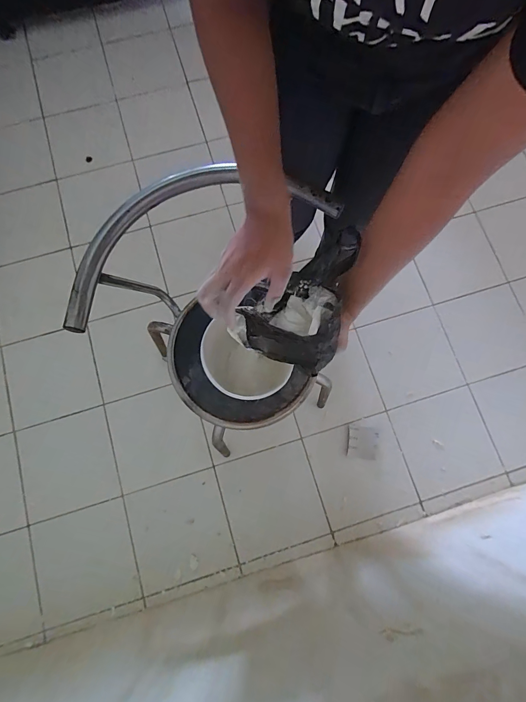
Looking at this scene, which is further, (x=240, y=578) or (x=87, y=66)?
(x=87, y=66)

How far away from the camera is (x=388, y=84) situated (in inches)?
17.98

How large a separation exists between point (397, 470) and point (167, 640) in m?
0.837

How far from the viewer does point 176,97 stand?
5.333 ft

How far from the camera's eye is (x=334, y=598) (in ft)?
2.720

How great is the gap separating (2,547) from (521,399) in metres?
2.020

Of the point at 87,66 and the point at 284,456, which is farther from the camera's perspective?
the point at 87,66

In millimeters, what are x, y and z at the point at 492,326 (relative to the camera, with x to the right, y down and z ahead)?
(882, -95, 1342)

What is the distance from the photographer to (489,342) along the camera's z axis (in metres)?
1.327

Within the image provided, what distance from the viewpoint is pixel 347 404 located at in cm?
122.0

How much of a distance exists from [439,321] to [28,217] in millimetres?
1662

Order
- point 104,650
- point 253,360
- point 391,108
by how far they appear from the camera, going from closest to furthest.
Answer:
point 391,108
point 253,360
point 104,650

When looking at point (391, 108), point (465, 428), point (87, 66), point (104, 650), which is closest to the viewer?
point (391, 108)

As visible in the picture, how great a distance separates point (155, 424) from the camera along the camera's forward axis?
120.7 cm

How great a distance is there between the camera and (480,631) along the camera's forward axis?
604 millimetres

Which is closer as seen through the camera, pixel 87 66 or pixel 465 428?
pixel 465 428

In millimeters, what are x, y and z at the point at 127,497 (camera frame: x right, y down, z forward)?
(-445, 480, 1151)

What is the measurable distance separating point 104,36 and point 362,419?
6.789 ft

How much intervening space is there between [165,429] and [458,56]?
1157 millimetres

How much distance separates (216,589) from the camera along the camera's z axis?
108.0 cm

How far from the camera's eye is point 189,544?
1.132m

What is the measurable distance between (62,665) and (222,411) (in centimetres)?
94.1

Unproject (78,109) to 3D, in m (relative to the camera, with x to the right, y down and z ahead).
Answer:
(-0.837, -1.094, 1.588)
